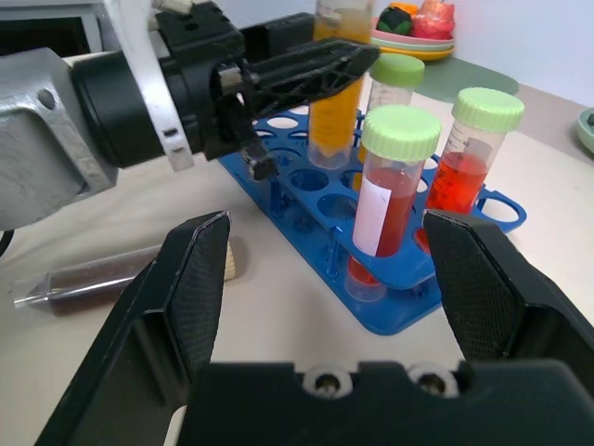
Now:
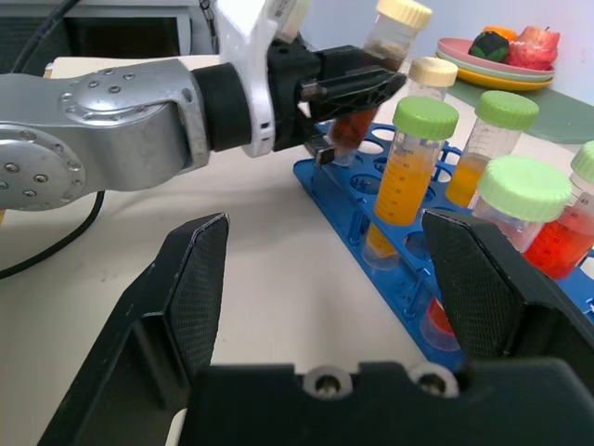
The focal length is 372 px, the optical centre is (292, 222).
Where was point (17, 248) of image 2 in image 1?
out of view
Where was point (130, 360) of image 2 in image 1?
on the gripper
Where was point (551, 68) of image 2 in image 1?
[451, 37]
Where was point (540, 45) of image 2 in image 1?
[438, 16]
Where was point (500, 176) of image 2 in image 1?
[381, 124]
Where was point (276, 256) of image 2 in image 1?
hidden
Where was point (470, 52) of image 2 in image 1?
[377, 28]
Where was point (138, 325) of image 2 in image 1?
on the gripper
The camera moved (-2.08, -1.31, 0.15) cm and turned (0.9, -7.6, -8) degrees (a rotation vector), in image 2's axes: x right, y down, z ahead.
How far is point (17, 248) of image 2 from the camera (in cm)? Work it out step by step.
Match in image 1: out of view, so can't triangulate
Depth ≈ 24.9 cm
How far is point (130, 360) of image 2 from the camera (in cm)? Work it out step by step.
Match in image 1: it moves with the camera, so can't triangulate
Depth ≈ 6.0 cm
